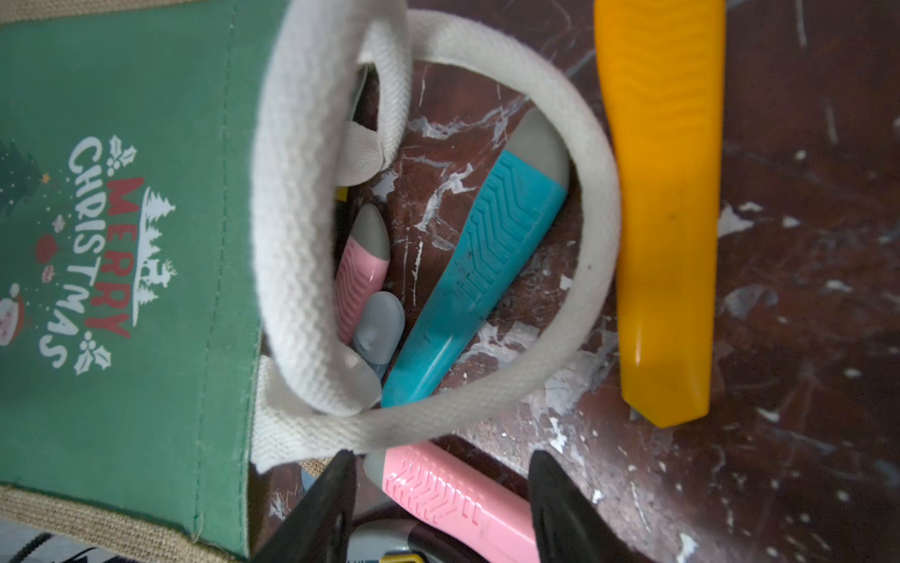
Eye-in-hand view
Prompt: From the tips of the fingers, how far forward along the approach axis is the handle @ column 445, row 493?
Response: 0.026 m

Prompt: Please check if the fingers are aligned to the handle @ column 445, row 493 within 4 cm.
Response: nope

